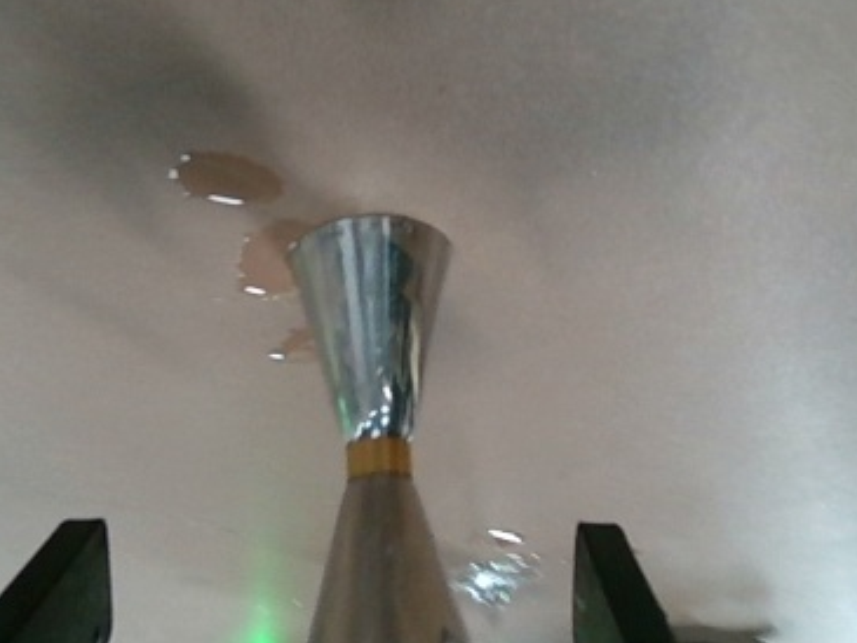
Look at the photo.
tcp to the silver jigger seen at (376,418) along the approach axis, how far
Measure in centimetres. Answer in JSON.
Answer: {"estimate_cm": 4.2}
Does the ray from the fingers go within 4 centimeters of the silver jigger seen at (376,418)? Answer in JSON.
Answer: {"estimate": true}
